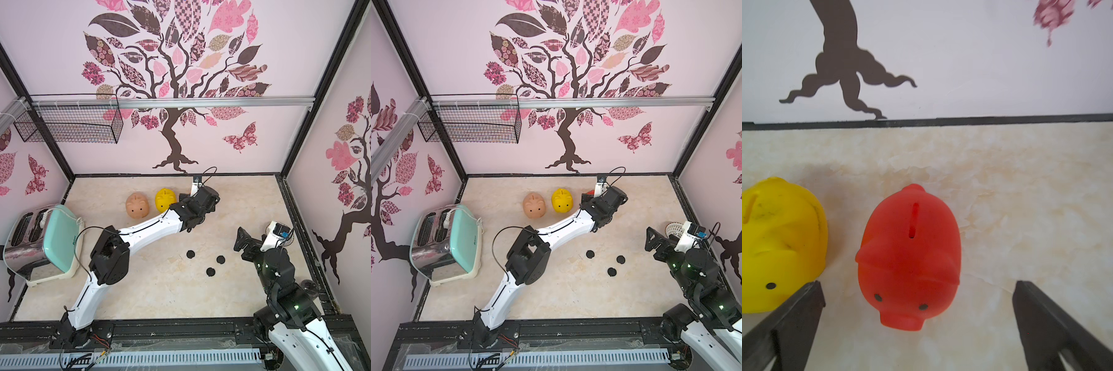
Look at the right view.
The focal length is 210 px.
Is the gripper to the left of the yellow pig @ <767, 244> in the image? Nope.
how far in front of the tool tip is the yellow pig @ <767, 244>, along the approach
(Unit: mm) 64 mm in the pointing direction.
